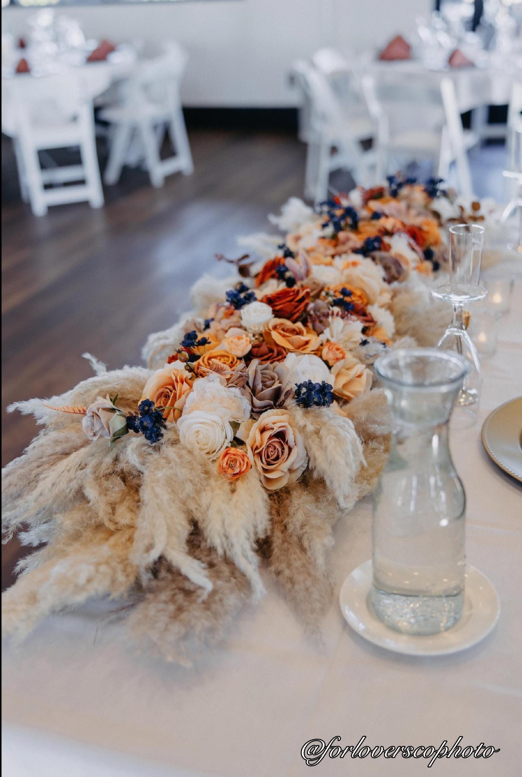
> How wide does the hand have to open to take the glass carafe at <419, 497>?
That'd be about 8.9 centimetres.
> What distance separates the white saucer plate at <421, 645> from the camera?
116.5 centimetres, roughly.
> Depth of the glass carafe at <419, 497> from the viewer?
About 112.6 centimetres.
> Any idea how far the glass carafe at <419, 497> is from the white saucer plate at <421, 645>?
About 16.1 centimetres apart.
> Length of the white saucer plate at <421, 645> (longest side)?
Estimated 16.3 centimetres.
